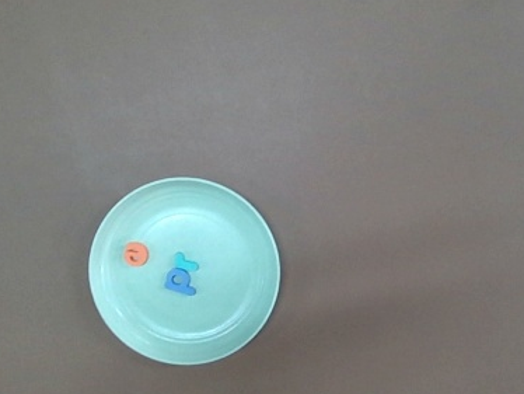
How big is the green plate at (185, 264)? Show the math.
Actual size ~ 19.9 cm
Edge pixels: (88, 271), (279, 271)
Size in the image = 279 - 88 = 191 px
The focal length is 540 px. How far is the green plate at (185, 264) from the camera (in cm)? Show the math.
Depth = focal length * actual size / size in the image = 540 * 19.9 / 191 = 56.3 cm
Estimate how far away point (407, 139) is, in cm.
57.4
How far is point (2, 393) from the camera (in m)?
0.61
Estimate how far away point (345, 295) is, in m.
0.60
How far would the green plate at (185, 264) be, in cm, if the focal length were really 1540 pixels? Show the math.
Depth = focal length * actual size / size in the image = 1540 * 19.9 / 191 = 160.5 cm
